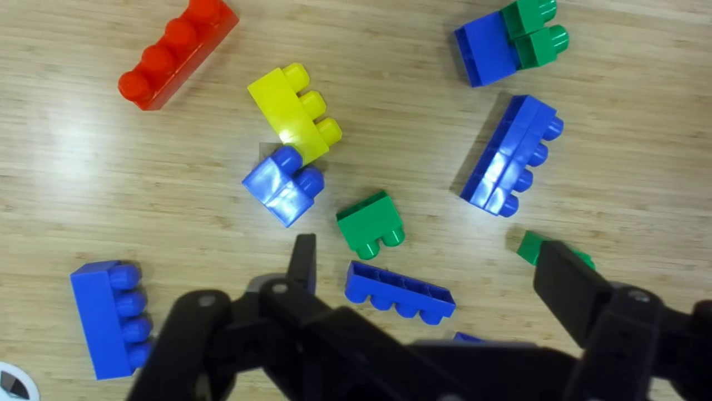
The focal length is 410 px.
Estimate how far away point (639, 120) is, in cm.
47.2
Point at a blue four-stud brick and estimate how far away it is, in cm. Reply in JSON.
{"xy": [400, 290], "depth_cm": 45.5}
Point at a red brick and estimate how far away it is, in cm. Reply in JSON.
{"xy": [173, 55], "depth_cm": 35.9}
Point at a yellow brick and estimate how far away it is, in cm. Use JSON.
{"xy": [291, 114], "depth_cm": 39.8}
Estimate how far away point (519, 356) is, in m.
0.092
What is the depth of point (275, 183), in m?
0.393
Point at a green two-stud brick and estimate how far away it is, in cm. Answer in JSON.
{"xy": [371, 223], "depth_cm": 43.6}
